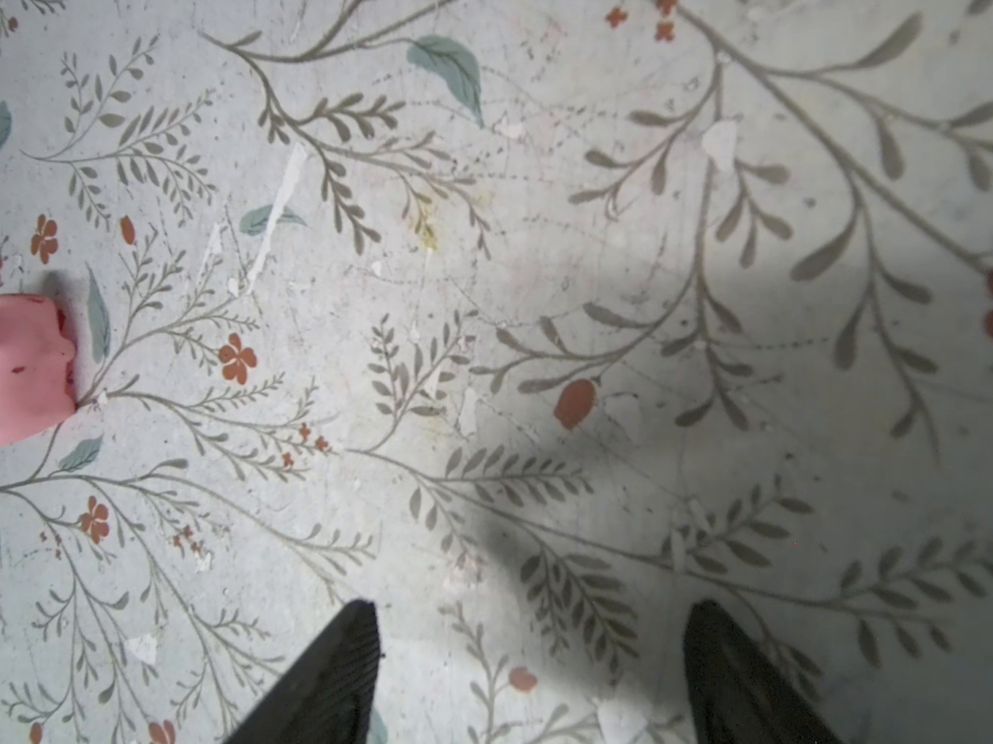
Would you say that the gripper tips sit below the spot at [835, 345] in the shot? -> Yes.
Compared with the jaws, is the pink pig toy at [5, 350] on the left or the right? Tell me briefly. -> Left.
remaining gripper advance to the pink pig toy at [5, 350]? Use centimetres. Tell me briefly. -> Estimated 7.6 centimeters.
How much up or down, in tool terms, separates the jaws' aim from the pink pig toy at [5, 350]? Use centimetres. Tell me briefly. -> Roughly 1.8 centimeters up.
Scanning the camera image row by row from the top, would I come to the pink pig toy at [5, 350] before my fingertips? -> Yes.
